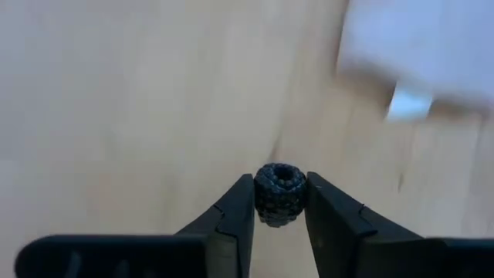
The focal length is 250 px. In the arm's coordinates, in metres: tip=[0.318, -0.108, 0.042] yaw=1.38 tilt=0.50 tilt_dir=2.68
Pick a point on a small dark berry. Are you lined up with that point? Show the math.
Small dark berry: pixel (279, 191)
Where the gripper would land: (272, 184)
Error right in the image ≈ -0.001 m
Error up in the image ≈ -0.002 m
Image right, in the arm's axes = (cos(yaw), sin(yaw)) = (cos(1.38), sin(1.38)) = (0.190, 0.982)
Image up, in the arm's axes = (-sin(yaw), cos(yaw)) = (-0.982, 0.190)
Move = error right * image right + error up * image up = -0.001 * (0.190, 0.982) + (-0.002) * (-0.982, 0.190) = (0.002, -0.001) m
Goal = tip + move = (0.318, -0.108) + (0.002, -0.001) = (0.320, -0.109) m
Length of the move = sqrt(0.002^2 + (-0.001)^2) = 0.002 m
Lined up (within 0.02 m)? 0.002 < 0.02, so yes
